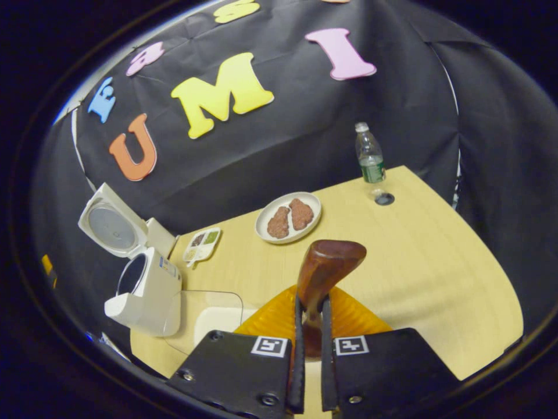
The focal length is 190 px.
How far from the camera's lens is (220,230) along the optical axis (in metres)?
0.631

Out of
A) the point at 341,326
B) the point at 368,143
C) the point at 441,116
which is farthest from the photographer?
the point at 441,116

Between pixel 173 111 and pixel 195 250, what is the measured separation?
616mm

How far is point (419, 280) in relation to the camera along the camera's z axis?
0.723 feet

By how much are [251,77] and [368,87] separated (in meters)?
0.414

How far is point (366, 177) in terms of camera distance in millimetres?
408

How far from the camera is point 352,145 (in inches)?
23.58

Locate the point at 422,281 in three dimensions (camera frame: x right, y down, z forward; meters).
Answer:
(0.226, 0.135, 0.215)

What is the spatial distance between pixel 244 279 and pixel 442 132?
94.3 cm

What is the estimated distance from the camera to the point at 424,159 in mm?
578

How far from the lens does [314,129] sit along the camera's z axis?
1.913 ft

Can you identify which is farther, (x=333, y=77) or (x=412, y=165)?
(x=412, y=165)

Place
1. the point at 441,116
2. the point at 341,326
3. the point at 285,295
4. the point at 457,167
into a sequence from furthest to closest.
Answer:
the point at 457,167 > the point at 441,116 > the point at 285,295 > the point at 341,326

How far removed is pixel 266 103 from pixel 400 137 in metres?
0.516

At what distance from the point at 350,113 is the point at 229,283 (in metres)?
0.700

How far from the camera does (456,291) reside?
16.0 cm

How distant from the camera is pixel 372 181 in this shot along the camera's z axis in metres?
0.403

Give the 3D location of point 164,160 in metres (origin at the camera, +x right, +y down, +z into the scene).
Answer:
(-0.498, -0.232, 0.666)

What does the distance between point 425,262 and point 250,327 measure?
0.310 metres

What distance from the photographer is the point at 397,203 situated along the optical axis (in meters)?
0.387

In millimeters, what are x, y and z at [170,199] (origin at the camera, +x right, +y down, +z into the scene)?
(-505, -54, 752)

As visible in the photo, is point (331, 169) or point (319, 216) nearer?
point (319, 216)

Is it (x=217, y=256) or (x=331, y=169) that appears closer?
(x=217, y=256)
